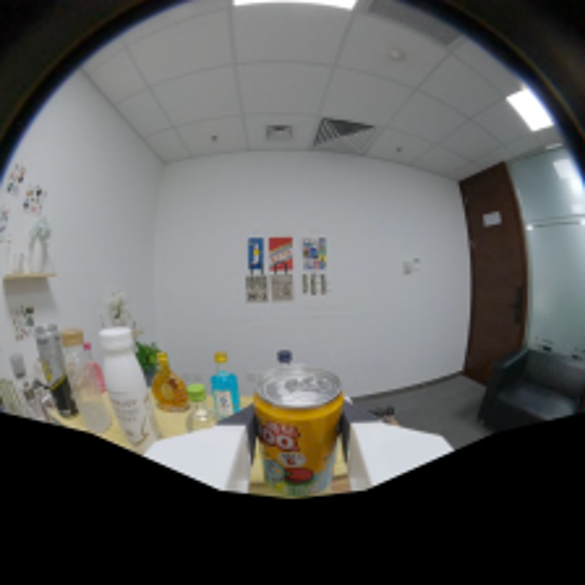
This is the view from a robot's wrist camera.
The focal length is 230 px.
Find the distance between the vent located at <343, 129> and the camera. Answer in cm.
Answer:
157 cm
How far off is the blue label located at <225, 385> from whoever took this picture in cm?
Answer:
28 cm
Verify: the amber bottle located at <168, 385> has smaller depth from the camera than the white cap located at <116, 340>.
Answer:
No
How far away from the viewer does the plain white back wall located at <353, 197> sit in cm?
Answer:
201 cm
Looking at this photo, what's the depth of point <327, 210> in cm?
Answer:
200 cm
